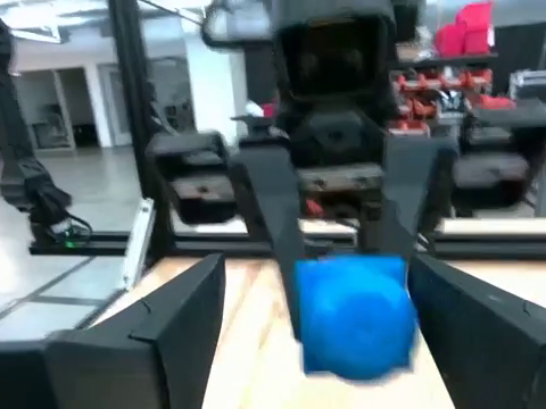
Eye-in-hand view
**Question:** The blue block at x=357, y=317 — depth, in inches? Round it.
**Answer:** 3

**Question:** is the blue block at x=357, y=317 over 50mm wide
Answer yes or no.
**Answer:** No.

